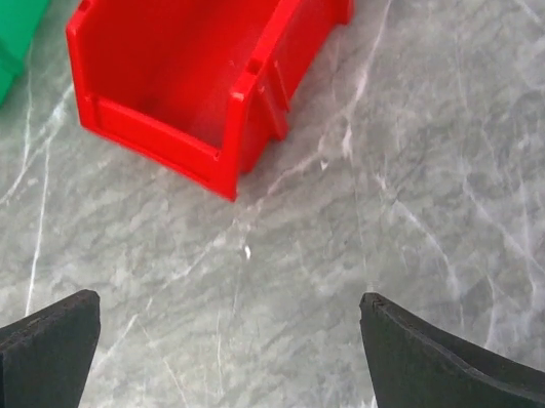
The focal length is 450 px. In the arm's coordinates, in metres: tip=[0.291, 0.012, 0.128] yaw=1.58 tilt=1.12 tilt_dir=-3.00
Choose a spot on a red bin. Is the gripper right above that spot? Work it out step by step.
Red bin: at (192, 66)
Spot straight below the gripper: (289, 320)
Error right in the picture ~ -0.064 m
Error up in the picture ~ 0.178 m
Picture right, in the arm's axes = (cos(yaw), sin(yaw)) = (cos(1.58), sin(1.58)) = (-0.009, 1.000)
Picture up, in the arm's axes = (-sin(yaw), cos(yaw)) = (-1.000, -0.009)
Move = error right * picture right + error up * picture up = -0.064 * (-0.009, 1.000) + 0.178 * (-1.000, -0.009) = (-0.177, -0.066) m
Target = tip + move = (0.291, 0.012) + (-0.177, -0.066) = (0.114, -0.054) m
Distance to move = sqrt((-0.177)**2 + (-0.066)**2) = 0.189 m
Lined up (within 0.02 m)? 0.189 >= 0.02, so no
